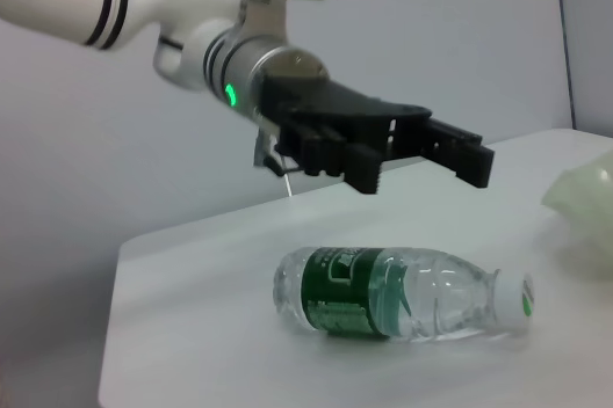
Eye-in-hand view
- width of the white cap: 24 millimetres
